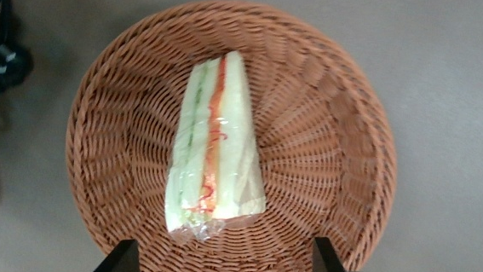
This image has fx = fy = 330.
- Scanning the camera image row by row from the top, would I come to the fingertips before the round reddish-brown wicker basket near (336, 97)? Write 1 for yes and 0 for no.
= 0
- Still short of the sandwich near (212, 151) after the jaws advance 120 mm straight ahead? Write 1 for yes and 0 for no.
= 0
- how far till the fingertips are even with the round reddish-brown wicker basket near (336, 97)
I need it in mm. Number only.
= 135
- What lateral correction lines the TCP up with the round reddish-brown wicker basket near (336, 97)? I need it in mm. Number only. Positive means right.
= +69
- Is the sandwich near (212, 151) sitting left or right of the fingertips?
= left
